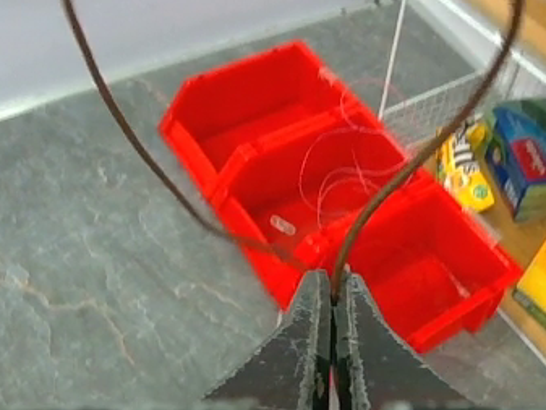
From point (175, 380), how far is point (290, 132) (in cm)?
25.1

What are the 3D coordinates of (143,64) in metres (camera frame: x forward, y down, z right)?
(0.857, -0.185, -0.168)

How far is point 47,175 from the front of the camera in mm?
692

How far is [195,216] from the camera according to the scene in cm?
64.4

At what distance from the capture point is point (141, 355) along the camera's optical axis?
0.563 m

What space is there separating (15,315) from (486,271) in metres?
0.423

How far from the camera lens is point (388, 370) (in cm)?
8.8

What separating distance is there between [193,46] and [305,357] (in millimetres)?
834

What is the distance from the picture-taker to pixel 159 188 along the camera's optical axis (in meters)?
0.680

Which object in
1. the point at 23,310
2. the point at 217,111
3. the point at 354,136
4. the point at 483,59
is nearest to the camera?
the point at 23,310

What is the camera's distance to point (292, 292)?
0.547 meters

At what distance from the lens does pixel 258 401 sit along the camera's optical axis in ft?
0.261

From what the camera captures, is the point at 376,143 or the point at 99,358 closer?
the point at 99,358

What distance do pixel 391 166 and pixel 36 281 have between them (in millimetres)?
352

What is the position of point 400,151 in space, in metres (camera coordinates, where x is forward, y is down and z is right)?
(0.600, -0.051, 0.123)

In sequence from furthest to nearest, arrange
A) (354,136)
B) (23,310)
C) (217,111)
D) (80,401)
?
(217,111)
(354,136)
(23,310)
(80,401)

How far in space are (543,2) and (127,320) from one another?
17.35 inches

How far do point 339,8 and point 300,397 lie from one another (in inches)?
35.65

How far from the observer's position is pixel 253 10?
88.9 centimetres

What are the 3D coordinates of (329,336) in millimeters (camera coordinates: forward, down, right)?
(111, 23, 10)

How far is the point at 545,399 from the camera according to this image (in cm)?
52.7

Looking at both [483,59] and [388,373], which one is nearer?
[388,373]

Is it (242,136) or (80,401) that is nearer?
(80,401)
